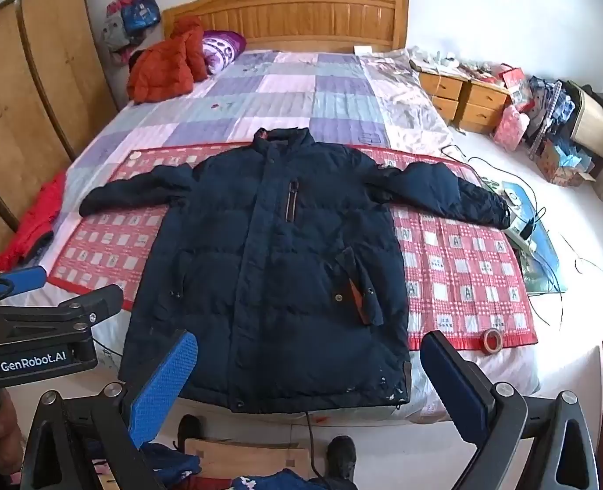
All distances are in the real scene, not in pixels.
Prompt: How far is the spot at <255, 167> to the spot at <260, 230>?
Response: Around 283 millimetres

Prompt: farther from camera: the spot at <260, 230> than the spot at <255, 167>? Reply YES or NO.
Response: NO

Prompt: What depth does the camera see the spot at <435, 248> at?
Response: Around 668 millimetres

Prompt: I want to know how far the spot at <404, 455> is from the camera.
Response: Around 726 millimetres

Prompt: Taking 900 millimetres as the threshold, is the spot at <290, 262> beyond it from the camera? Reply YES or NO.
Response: NO

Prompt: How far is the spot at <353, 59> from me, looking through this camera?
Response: Around 1709 millimetres

